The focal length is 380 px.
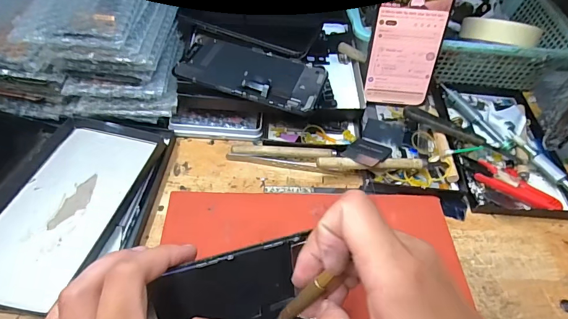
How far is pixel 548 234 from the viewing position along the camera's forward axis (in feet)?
1.150

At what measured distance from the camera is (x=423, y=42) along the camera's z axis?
401 millimetres

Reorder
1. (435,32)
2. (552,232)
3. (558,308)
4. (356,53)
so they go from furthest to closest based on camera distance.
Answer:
(356,53) → (435,32) → (552,232) → (558,308)

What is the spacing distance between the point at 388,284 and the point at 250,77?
9.45 inches

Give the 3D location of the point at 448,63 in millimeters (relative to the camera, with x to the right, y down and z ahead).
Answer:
(194, -112, 445)

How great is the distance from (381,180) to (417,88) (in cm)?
13.2

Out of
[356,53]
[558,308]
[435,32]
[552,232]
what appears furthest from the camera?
[356,53]

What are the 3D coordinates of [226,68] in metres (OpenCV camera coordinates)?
(-0.056, -0.089, 0.371)

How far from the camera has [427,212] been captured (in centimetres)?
35.3

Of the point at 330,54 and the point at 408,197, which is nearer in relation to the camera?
the point at 408,197

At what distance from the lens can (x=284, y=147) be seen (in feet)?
1.275

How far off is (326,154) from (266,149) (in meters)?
0.062

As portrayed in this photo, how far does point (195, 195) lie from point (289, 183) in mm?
91

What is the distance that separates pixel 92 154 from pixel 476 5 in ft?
1.606

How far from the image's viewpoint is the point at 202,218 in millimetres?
332

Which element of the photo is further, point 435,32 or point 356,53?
point 356,53

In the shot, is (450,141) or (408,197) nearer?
(408,197)

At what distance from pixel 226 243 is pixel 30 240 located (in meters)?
0.152

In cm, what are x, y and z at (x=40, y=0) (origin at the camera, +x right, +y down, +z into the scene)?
(-21.4, -14.0, 33.2)

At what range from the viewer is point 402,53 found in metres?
0.409

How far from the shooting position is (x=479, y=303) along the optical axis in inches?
12.02

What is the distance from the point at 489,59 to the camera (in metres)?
0.437

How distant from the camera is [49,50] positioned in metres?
0.328
